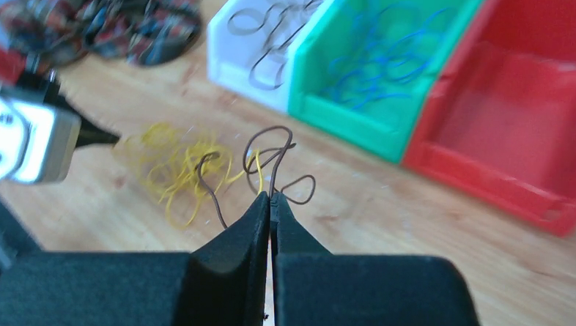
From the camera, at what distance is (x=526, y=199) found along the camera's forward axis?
222 millimetres

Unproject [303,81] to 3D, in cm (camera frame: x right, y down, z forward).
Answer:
(1.5, -7.7, 29.9)

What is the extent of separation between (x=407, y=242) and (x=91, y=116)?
0.452 metres

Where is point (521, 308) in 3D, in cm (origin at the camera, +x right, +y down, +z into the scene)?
(16.9, 10.6, 22.9)

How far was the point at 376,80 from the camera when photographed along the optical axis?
0.341 meters

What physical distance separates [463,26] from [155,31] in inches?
16.19

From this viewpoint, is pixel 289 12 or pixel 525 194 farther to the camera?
pixel 289 12

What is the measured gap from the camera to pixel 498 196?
9.18 inches

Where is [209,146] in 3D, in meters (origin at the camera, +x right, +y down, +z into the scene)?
(-0.092, -0.019, 0.371)

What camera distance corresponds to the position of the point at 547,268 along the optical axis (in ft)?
0.768

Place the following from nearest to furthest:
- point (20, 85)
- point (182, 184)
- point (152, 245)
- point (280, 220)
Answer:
point (280, 220) → point (20, 85) → point (152, 245) → point (182, 184)

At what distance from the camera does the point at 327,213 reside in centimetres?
29.8

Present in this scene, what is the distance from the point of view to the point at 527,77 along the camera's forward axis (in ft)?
0.970

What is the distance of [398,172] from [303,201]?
0.308 ft

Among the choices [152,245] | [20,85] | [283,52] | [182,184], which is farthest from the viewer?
[283,52]

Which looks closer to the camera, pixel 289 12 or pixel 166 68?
pixel 289 12

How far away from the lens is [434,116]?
0.791 feet

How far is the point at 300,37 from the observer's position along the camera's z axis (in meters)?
0.293

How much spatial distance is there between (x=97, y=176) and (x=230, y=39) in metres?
0.244

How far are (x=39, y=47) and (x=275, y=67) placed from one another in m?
0.391

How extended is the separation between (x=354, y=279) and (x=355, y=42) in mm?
347

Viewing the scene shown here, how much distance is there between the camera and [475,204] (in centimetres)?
26.6
